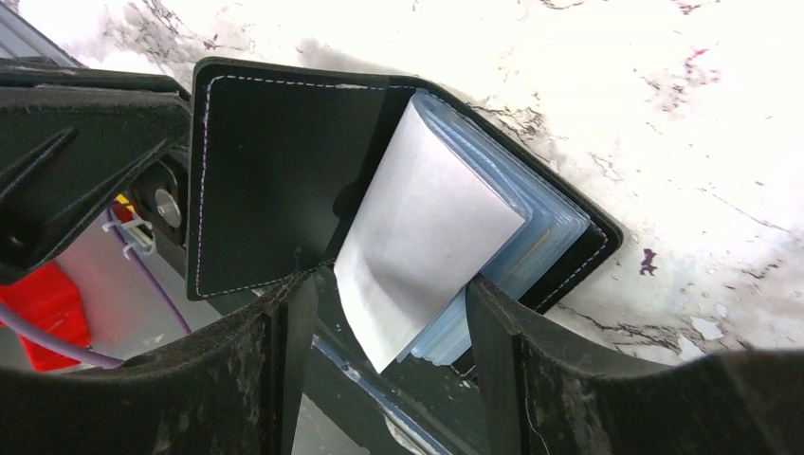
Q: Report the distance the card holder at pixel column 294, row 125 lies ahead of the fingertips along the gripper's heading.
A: Something like 1.0 in.
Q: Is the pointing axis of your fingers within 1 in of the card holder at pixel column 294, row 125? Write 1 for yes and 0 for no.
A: 0
